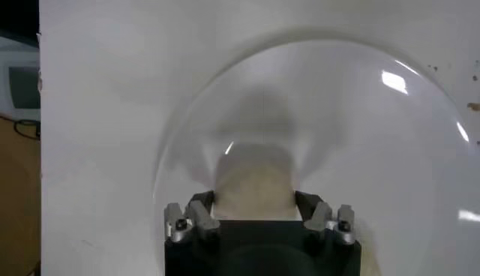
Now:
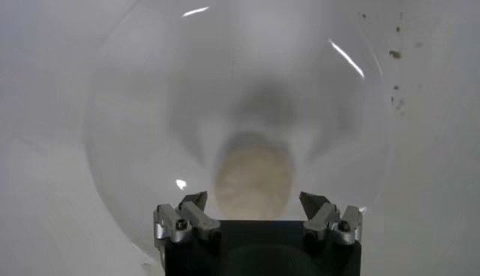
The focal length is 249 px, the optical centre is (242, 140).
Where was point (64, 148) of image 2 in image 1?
[135, 246]
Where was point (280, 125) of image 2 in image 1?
[357, 197]
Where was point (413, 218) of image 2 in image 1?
out of view
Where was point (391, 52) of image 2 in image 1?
[469, 105]
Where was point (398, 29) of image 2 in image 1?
[475, 78]
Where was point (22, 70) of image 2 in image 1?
[87, 171]
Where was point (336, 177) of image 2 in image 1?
[422, 247]
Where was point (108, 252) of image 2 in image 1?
out of view
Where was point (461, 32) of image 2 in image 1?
out of view
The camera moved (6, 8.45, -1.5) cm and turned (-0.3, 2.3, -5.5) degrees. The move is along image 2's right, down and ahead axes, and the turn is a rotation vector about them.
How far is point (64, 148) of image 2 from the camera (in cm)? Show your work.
Match in image 1: (135, 246)
Lens distortion: small
With the camera's turn undone = (135, 246) rotated by (0.3, -2.3, 5.5) degrees = (113, 235)
Disparity in y = 235 - 148 = 87 px
Pixels from centre = 235 - 140 = 95 px
Depth = (focal length * move down - pixels from centre * move ahead) / disparity = (249 * 8.45 - 95 * (-1.5)) / 87 = (2104.05 - (-142.5)) / 87 = 2246.55 / 87 = 25.8 cm
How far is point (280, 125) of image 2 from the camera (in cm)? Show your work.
Match in image 1: (357, 197)
Lens distortion: small
With the camera's turn undone = (357, 197) rotated by (0.3, -2.3, 5.5) degrees = (339, 205)
Disparity in y = 205 - 125 = 80 px
Pixels from centre = 205 - 140 = 65 px
Depth = (focal length * move down - pixels from centre * move ahead) / disparity = (249 * 8.45 - 65 * (-1.5)) / 80 = (2104.05 - (-97.5)) / 80 = 2201.55 / 80 = 27.5 cm
